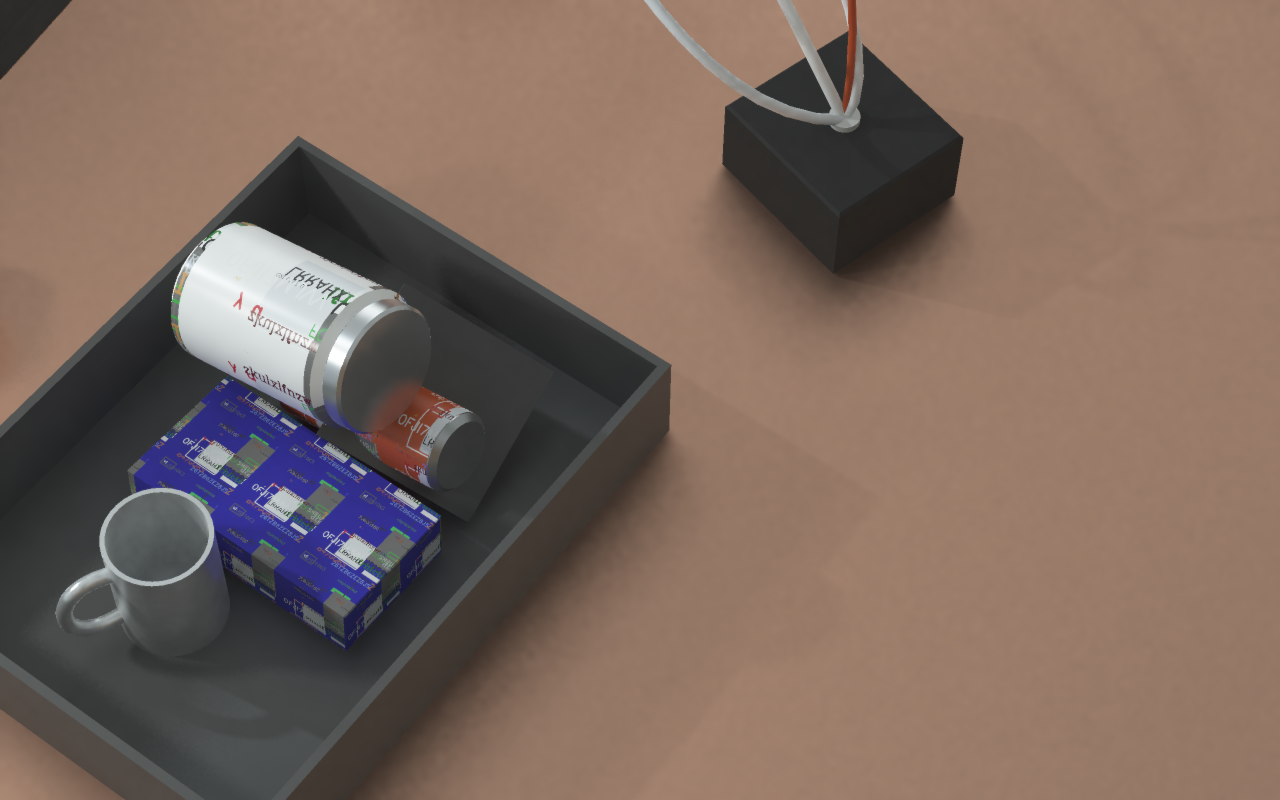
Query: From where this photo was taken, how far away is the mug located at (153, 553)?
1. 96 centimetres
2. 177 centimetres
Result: 2. 177 centimetres
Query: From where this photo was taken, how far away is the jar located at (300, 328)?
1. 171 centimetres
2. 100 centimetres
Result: 1. 171 centimetres
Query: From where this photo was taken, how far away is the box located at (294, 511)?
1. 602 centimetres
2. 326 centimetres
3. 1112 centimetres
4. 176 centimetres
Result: 4. 176 centimetres
